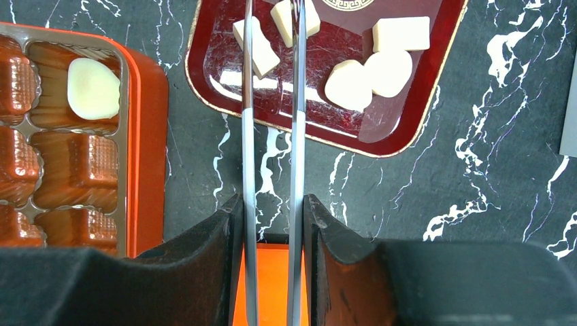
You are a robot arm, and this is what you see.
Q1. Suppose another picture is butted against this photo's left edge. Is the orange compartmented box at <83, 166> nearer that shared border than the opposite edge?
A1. Yes

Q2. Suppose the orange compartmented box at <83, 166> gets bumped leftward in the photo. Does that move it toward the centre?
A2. No

